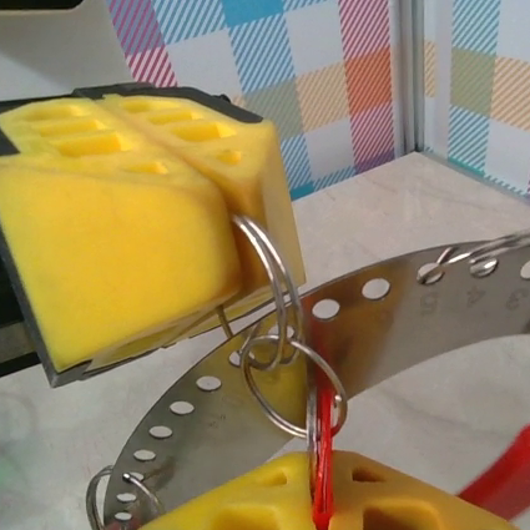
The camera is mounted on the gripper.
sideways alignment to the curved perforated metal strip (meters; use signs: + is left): -0.040
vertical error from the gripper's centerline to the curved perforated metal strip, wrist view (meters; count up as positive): +0.015
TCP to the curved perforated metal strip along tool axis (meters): 0.044
